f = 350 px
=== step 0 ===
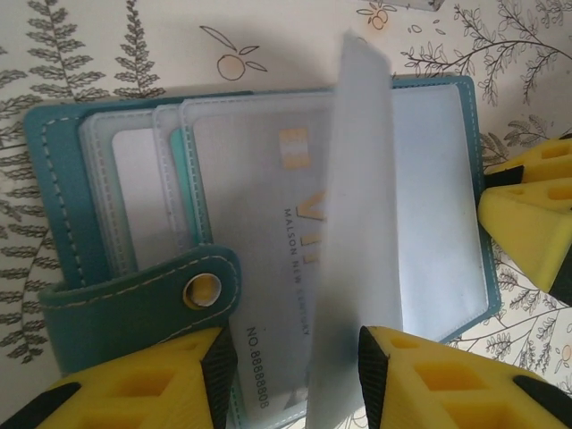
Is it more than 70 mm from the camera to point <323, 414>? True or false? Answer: true
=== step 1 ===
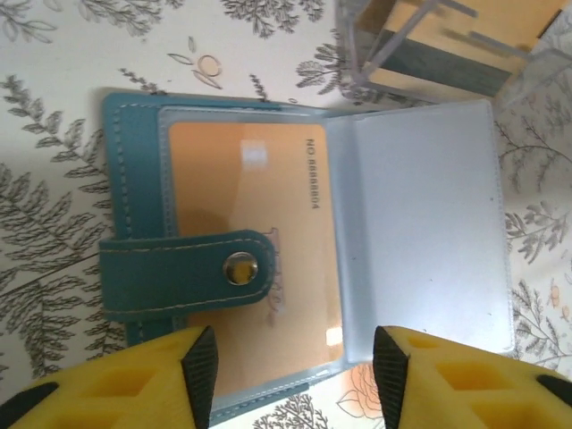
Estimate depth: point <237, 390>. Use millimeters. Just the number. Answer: 112
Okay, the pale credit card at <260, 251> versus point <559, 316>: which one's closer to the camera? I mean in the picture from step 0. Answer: pale credit card at <260, 251>
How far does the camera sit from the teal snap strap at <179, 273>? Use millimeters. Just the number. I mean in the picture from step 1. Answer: 94
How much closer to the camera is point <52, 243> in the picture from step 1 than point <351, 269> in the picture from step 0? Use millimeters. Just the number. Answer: 21
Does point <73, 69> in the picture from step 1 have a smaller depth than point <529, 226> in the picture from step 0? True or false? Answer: true
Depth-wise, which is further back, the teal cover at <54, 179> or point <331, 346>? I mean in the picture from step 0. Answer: point <331, 346>
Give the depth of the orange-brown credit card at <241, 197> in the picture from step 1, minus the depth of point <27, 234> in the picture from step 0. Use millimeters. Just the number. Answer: 30
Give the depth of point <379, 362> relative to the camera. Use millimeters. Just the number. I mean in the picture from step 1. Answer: 89
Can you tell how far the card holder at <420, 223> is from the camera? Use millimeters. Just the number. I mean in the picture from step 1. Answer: 145
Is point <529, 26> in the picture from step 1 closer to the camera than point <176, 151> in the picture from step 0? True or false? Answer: false
